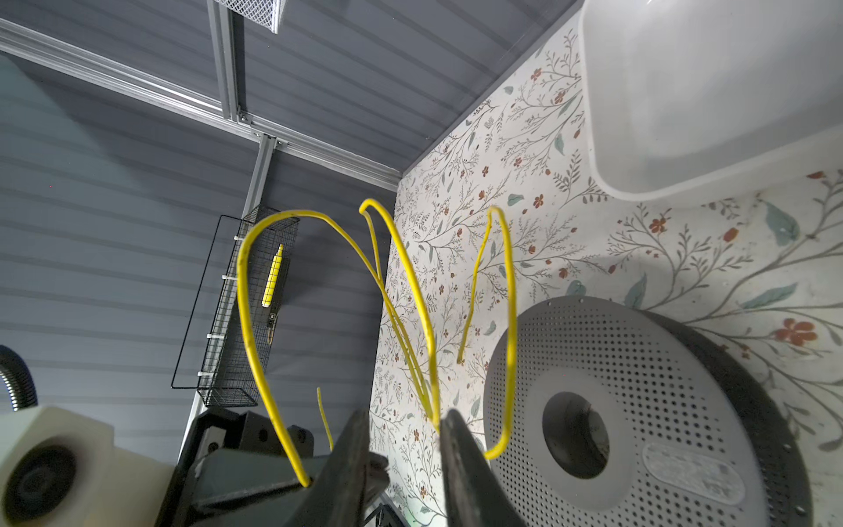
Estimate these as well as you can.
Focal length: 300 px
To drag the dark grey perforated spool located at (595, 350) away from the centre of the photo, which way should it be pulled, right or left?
Right.
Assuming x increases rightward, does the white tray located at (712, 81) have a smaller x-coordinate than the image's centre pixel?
No.
